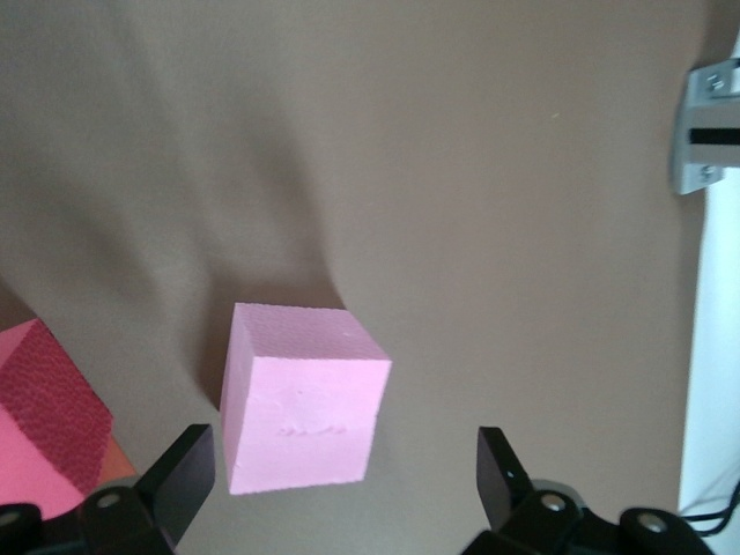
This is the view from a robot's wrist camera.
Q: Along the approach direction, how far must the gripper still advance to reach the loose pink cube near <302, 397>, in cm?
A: 1.7 cm
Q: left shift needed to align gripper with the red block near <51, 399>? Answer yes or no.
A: yes
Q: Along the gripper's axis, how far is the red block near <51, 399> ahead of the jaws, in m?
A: 0.005 m
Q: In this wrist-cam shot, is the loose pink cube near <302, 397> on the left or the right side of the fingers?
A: left
